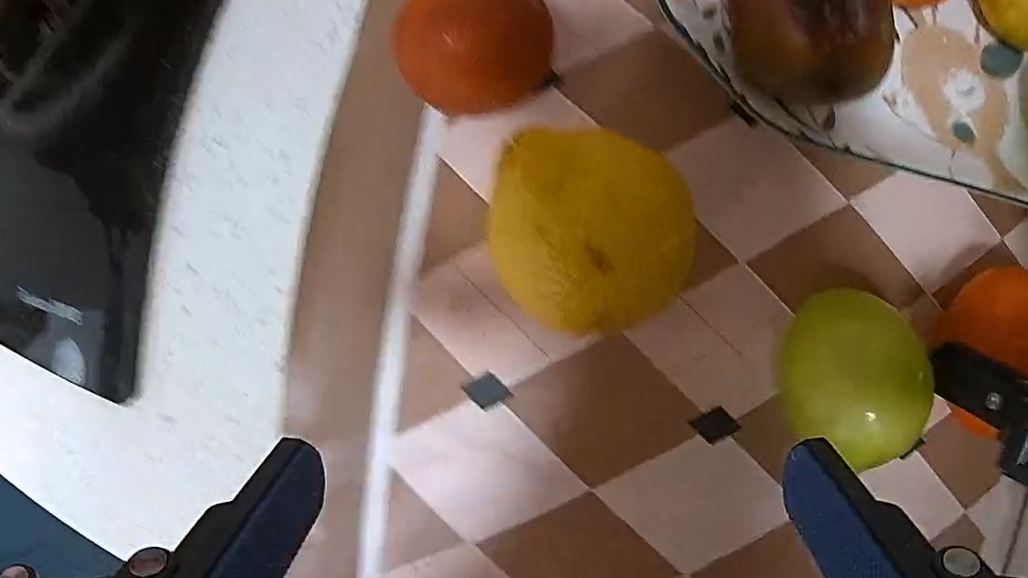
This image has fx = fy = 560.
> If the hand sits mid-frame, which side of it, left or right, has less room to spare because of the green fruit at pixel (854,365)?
right
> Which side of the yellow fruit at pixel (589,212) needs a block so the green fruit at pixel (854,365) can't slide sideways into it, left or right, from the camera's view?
right
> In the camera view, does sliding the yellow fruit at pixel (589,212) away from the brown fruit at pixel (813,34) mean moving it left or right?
left
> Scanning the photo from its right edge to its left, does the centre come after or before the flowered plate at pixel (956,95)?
after
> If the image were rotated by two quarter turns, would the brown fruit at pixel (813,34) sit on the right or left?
left
